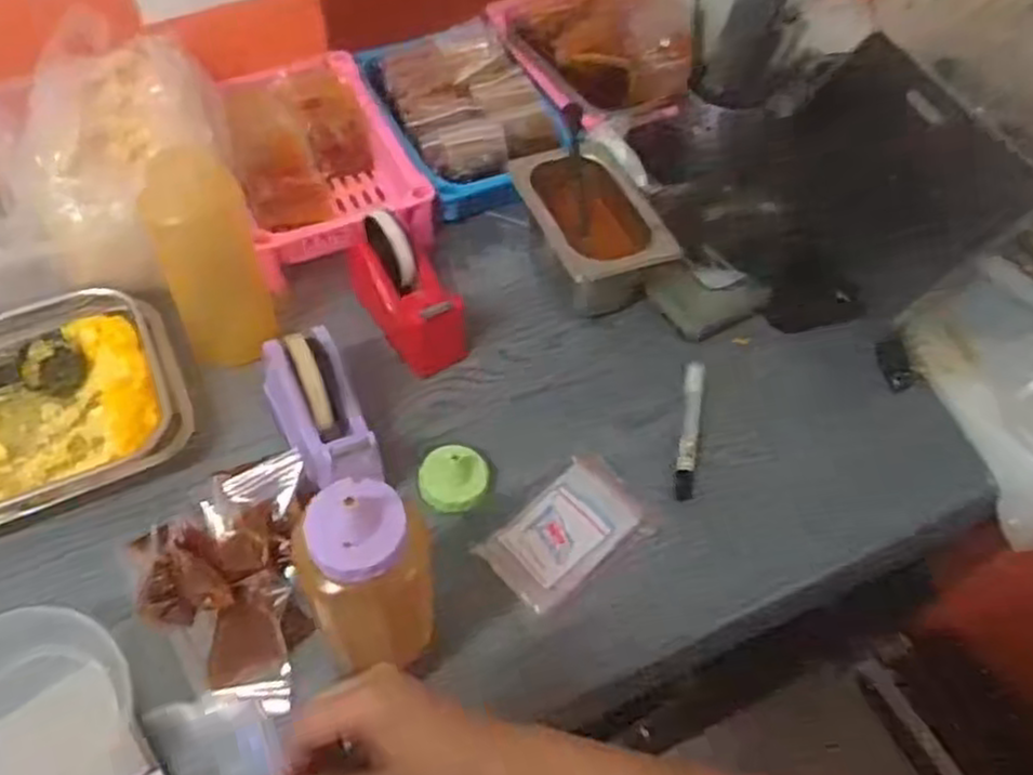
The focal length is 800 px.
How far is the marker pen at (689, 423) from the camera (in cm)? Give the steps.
Edges: (697, 361), (682, 501)
Physical size across the view: about 12.8 cm
Size in the image = sqrt((697 - 682)^2 + (501 - 361)^2) = 141 px
Depth = focal length * physical size / size in the image = 800 * 12.8 / 141 = 72.6 cm
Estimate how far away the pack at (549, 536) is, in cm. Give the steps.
Edges: (506, 585), (619, 482)
Physical size across the view: about 12.9 cm
Size in the image = sqrt((619 - 506)^2 + (585 - 482)^2) = 153 px
Depth = focal length * physical size / size in the image = 800 * 12.9 / 153 = 67.5 cm
